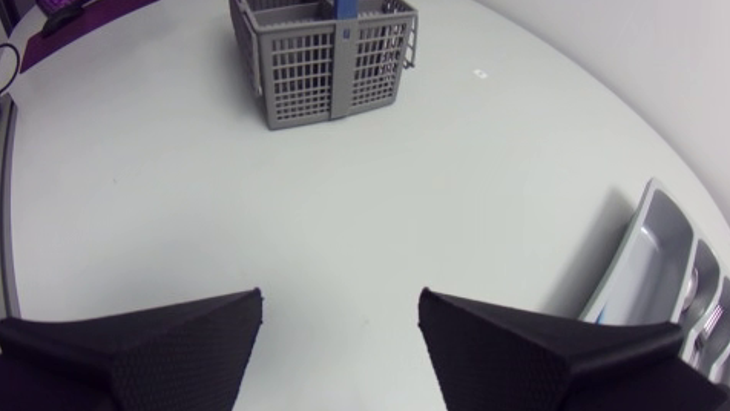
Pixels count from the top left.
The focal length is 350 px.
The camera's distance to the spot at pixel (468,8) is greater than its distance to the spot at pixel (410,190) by 287 mm.
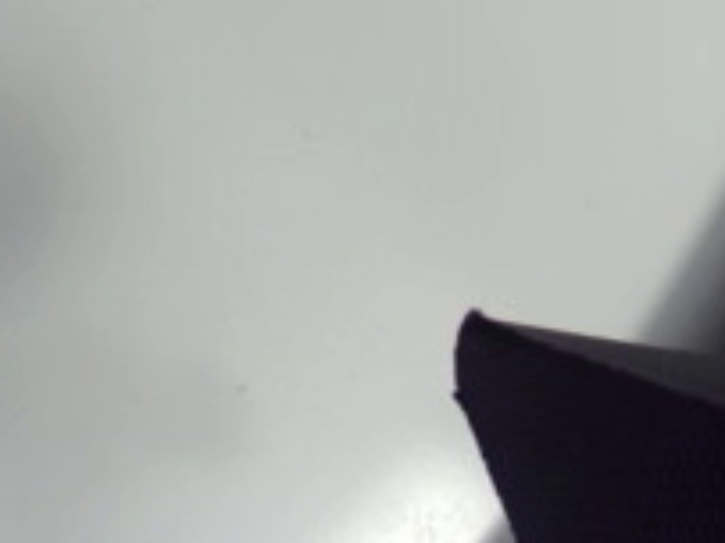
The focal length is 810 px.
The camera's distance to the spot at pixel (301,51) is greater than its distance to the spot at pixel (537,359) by 164 mm.
